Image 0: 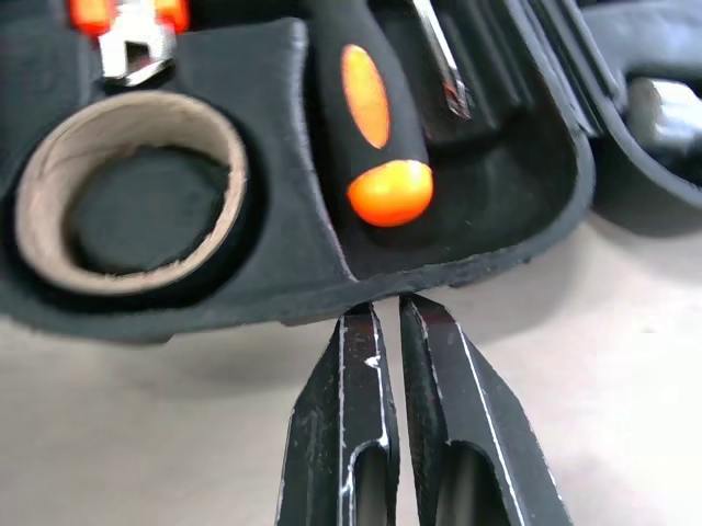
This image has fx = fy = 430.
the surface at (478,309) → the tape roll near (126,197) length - 9.9 cm
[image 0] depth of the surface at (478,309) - 12.4 cm
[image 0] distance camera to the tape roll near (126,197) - 10.9 cm
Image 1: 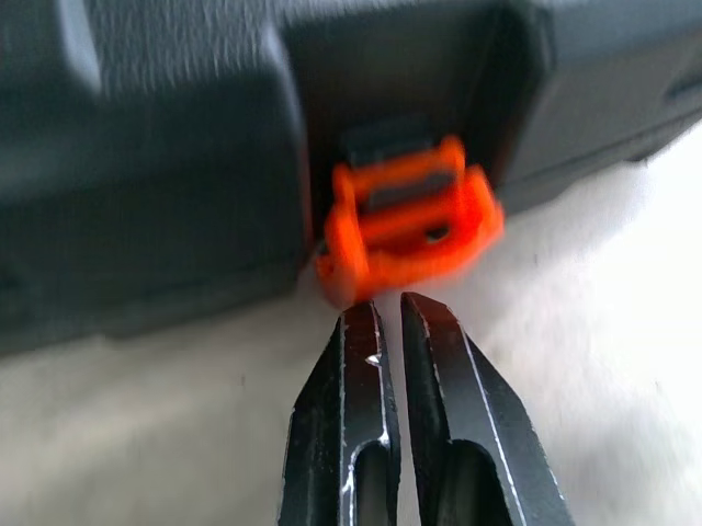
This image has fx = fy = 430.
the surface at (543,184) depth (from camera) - 9.6 cm
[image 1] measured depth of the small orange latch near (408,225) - 8.0 cm
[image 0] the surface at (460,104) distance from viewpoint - 12.5 cm
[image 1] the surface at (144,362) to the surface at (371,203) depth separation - 2.2 cm
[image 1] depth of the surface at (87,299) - 6.9 cm
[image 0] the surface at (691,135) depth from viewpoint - 11.6 cm
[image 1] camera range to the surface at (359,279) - 7.8 cm
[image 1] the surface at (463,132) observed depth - 8.3 cm
